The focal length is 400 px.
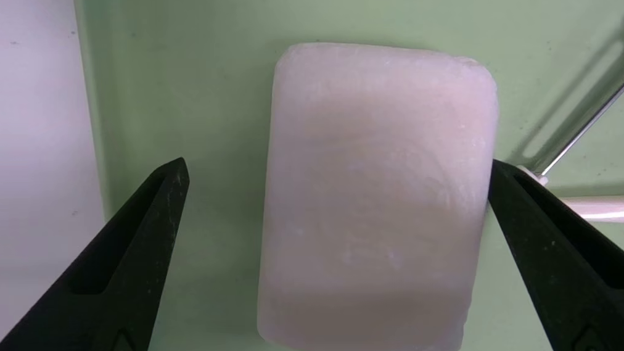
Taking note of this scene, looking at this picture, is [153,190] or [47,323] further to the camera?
[153,190]

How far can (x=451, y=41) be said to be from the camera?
0.13 m

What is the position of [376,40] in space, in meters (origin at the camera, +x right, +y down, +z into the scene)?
(0.021, -0.043, 0.128)

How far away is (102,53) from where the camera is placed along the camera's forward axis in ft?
0.43

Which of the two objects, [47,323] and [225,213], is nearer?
[47,323]

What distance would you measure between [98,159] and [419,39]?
0.12m

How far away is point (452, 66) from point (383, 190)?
0.04 metres

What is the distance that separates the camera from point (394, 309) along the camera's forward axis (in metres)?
0.10

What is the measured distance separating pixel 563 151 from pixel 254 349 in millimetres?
124

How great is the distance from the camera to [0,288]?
143 mm

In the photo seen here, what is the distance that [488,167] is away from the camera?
0.11 meters

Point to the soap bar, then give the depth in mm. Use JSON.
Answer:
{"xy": [375, 201], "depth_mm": 100}

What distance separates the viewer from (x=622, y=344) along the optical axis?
0.07m

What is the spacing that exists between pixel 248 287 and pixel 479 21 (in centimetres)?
11.5

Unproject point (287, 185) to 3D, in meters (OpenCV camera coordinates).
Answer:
(-0.006, 0.003, 0.101)

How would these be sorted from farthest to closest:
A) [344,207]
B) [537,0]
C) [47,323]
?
[537,0] > [344,207] > [47,323]

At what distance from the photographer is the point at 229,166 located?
0.440 feet

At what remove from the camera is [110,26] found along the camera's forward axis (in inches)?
5.16
